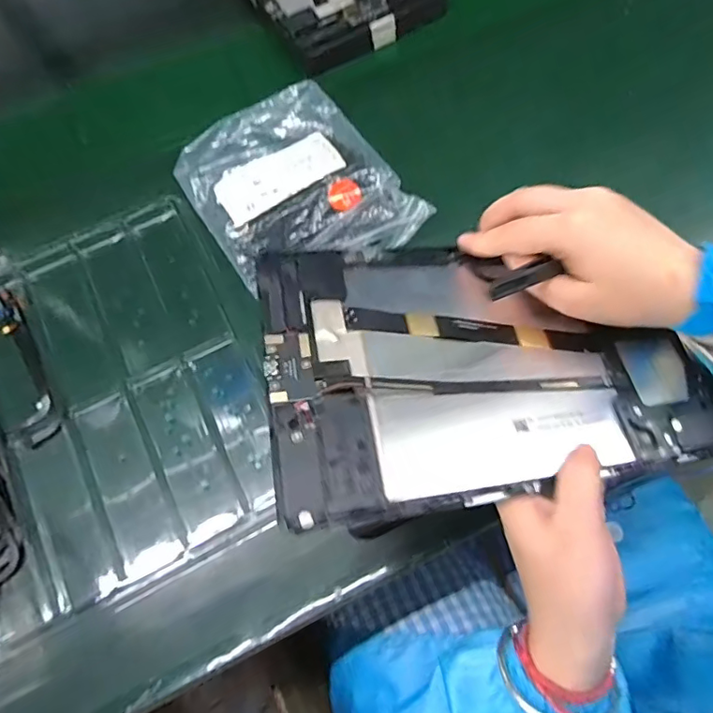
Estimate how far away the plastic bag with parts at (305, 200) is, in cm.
41.3
